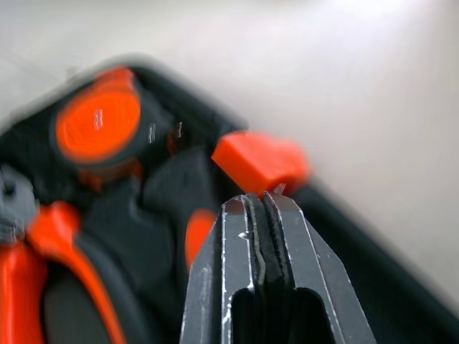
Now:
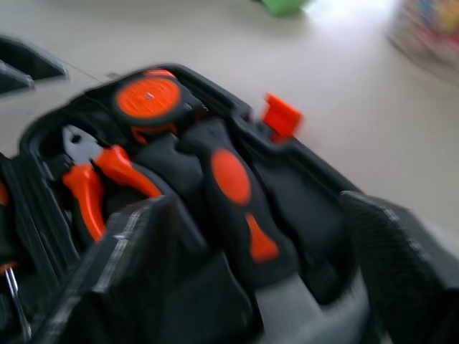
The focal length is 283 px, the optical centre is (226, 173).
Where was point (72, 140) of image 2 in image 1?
[6, 192]
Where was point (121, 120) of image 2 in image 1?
[62, 162]
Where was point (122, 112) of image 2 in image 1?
[62, 152]
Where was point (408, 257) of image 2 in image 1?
on the gripper
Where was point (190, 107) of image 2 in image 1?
[153, 136]
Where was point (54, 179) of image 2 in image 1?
out of view
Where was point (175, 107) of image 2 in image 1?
[133, 136]
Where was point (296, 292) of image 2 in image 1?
out of view
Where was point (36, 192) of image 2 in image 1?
out of view
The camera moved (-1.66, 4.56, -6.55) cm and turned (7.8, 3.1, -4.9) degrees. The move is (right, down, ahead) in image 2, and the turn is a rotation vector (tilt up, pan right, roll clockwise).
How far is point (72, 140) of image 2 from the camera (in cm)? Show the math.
Same point in image 1: (6, 192)
Lens distortion: small
Corrected for the turn = (6, 192) rotated by (-7.8, -3.1, 4.9) degrees = (-26, 212)
Parallax in x = -26 - 72 = -98 px
Pixels from centre = -26 - 226 = -252 px
Depth = (focal length · move right - pixels from centre · move ahead) / parallax = (283 · (-1.66) - (-252) · (-6.55)) / (-98) = (-469.78 - 1650.6) / (-98) = -2120.38 / (-98) = 21.6 cm
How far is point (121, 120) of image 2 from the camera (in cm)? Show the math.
Same point in image 1: (62, 162)
Lens distortion: small
Corrected for the turn = (62, 162) rotated by (-7.8, -3.1, 4.9) degrees = (41, 186)
Parallax in x = 41 - 121 = -80 px
Pixels from centre = 41 - 226 = -185 px
Depth = (focal length · move right - pixels from centre · move ahead) / parallax = (283 · (-1.66) - (-185) · (-6.55)) / (-80) = (-469.78 - 1211.75) / (-80) = -1681.53 / (-80) = 21.0 cm
